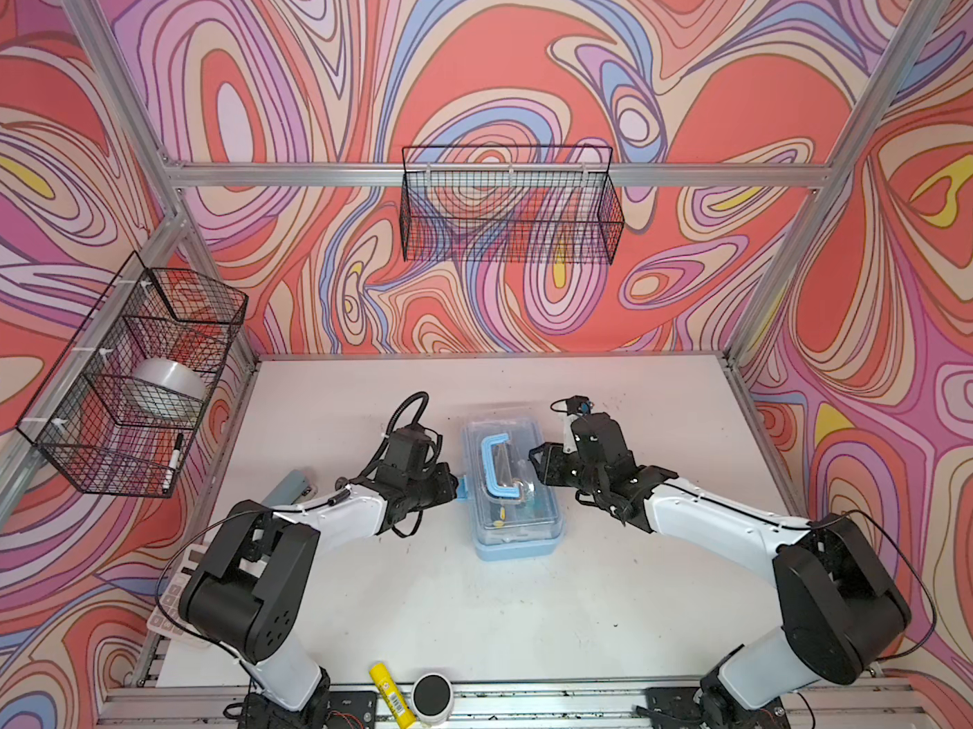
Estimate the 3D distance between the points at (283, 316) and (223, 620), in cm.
85.0
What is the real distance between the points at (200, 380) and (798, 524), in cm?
79.2
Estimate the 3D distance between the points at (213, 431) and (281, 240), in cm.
43.9
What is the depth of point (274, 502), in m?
0.922
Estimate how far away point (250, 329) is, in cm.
121.2
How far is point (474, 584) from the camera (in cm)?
87.9
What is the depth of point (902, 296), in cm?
78.9
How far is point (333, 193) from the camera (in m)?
0.974
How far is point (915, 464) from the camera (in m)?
0.757
